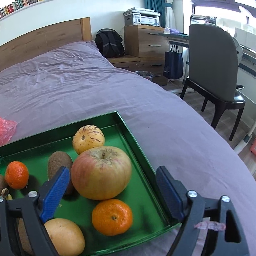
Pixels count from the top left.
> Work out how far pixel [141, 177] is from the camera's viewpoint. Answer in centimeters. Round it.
17
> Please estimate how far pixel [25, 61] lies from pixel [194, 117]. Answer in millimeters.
1456
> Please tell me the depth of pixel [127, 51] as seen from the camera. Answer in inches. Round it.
59
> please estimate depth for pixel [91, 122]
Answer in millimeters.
240
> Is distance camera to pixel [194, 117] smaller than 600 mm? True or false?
true
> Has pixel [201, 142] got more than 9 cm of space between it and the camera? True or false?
true
